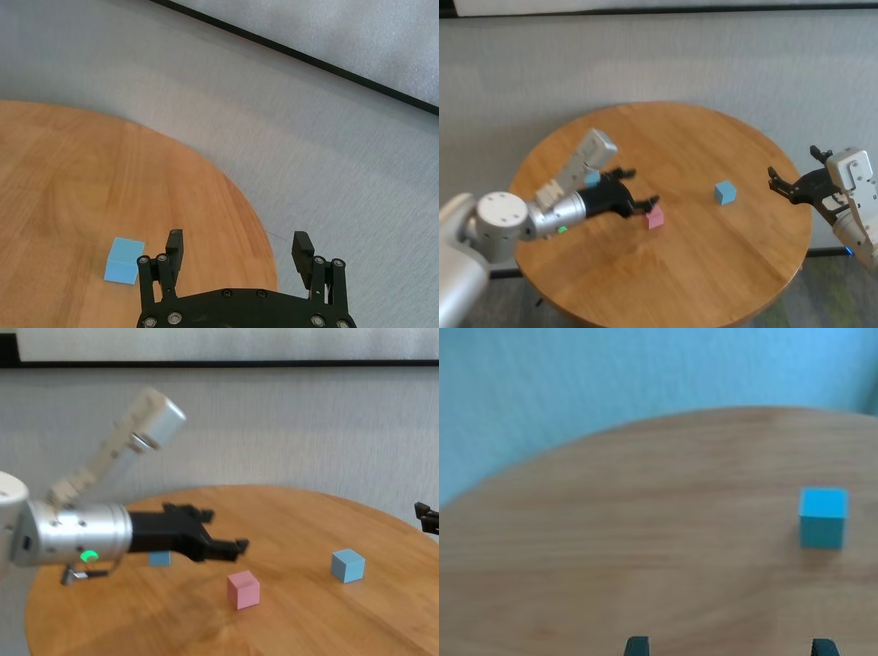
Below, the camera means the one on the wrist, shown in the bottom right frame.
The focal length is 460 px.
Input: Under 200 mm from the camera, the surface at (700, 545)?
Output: Nope
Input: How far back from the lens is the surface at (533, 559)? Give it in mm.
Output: 365 mm.
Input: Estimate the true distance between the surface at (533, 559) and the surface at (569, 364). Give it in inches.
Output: Roughly 10.1 in in a straight line.
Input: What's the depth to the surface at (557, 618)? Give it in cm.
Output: It's about 31.1 cm away.
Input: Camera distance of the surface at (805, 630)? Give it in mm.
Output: It's 260 mm away.
